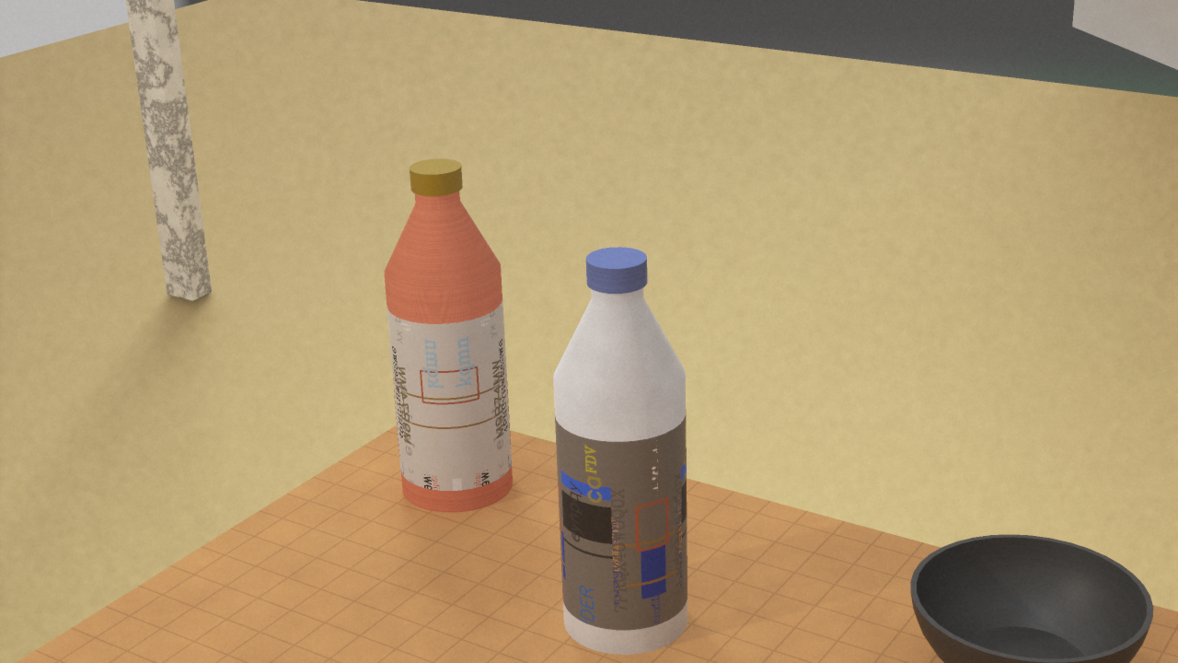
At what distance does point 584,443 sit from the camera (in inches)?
32.51

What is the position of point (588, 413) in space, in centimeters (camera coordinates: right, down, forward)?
(0.0, 4.0, 81.8)

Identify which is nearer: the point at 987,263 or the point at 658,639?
the point at 658,639

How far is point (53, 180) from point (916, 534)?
110.27 inches

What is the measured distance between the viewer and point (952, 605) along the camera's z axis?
870mm

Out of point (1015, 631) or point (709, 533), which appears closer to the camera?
point (1015, 631)

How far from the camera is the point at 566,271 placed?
378.2 centimetres

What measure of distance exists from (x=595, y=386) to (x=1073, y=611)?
11.04 inches

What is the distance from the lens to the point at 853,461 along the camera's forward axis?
2.90m

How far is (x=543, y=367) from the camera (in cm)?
330.2

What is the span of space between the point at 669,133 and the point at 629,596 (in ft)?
12.97

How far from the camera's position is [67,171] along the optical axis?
4588mm

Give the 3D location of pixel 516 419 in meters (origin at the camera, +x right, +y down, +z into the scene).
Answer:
(-0.134, 0.163, 3.095)

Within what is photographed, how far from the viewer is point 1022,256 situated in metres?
3.78

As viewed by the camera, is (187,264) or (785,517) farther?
(187,264)

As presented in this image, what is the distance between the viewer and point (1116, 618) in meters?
0.84

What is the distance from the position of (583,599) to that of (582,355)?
0.444 feet
